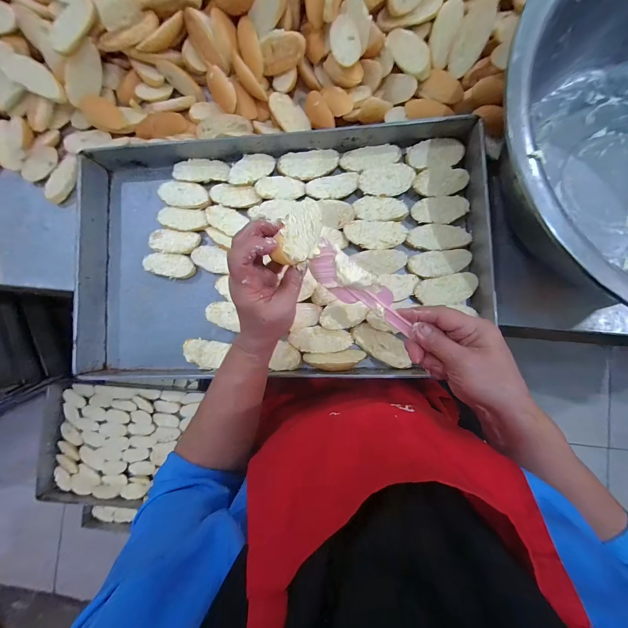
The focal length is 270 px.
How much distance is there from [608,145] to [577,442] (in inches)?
44.85

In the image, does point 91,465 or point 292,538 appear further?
point 91,465

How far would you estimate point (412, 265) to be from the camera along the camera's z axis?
0.402 metres

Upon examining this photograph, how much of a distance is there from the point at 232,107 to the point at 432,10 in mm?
327

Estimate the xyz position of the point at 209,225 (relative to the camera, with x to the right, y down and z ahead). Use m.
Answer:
(-0.169, -0.142, 0.432)

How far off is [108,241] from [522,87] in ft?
2.014

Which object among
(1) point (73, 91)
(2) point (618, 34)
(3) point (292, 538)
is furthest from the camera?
(1) point (73, 91)

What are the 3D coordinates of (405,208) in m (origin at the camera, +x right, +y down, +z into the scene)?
(0.139, -0.161, 0.409)

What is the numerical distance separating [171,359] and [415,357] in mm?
390

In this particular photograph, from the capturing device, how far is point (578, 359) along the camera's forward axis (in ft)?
3.233

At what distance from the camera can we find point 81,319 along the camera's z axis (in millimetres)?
419

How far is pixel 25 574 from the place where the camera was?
3.791ft

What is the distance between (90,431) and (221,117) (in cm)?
107.2

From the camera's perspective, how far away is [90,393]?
3.023 ft

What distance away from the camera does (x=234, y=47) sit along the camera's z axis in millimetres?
420

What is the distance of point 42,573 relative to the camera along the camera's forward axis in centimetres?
113.2

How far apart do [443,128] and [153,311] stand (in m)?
0.535

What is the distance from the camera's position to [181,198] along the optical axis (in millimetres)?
446

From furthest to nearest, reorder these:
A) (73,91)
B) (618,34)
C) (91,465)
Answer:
(91,465), (73,91), (618,34)

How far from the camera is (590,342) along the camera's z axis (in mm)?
968

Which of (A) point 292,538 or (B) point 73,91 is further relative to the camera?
(B) point 73,91

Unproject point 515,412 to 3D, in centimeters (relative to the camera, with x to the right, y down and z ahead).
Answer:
(17.1, 8.4, 22.8)

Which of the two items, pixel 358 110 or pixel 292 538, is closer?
pixel 292 538
